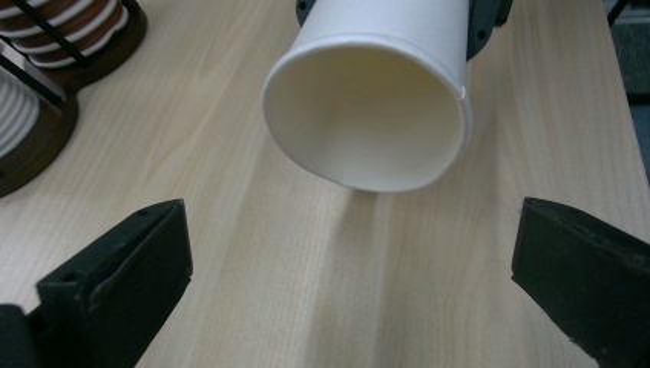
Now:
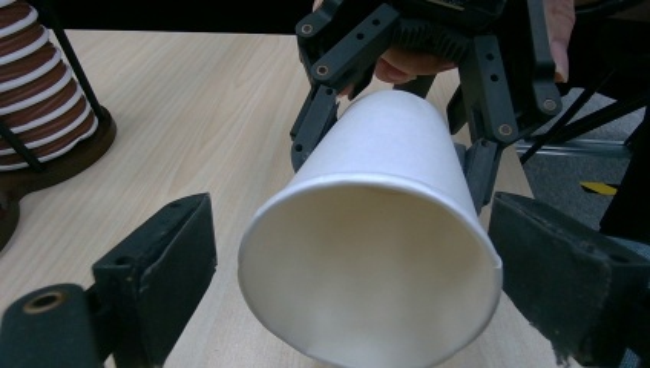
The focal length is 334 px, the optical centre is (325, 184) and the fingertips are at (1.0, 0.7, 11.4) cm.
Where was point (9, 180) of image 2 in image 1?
[63, 75]
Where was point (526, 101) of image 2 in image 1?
out of view
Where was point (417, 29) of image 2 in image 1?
out of view
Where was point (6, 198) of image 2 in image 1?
[64, 92]
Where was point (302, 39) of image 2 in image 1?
out of view
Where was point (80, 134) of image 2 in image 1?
[113, 24]
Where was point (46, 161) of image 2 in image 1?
[90, 55]
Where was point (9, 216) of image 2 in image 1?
[70, 108]
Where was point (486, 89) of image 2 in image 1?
out of view
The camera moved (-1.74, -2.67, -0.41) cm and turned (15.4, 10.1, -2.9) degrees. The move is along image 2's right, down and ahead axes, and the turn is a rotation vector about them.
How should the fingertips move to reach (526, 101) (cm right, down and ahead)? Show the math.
In image 1: out of view, so can't triangulate
Depth ≈ 13.8 cm
Right of the camera = (x − centre x) × depth / focal length = (526 − 325) × 13.8 / 334 = 8.3 cm
Down from the camera = (y − centre y) × depth / focal length = (101 − 184) × 13.8 / 334 = -3.4 cm
Offset = (right, down, depth) − fingertips = (8.3, -3.4, 13.8) − (1.0, 0.7, 11.4) = (7.3, -4.1, 2.4) cm
Would the fingertips close on that exact spot? no
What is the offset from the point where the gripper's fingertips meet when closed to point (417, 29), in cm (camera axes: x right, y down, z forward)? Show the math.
In image 1: out of view, so can't triangulate
Depth ≈ 14.7 cm
Right of the camera = (x − centre x) × depth / focal length = (417 − 325) × 14.7 / 334 = 4.0 cm
Down from the camera = (y − centre y) × depth / focal length = (29 − 184) × 14.7 / 334 = -6.8 cm
Offset = (right, down, depth) − fingertips = (4.0, -6.8, 14.7) − (1.0, 0.7, 11.4) = (3.0, -7.5, 3.3) cm
Would the fingertips close on that exact spot? no
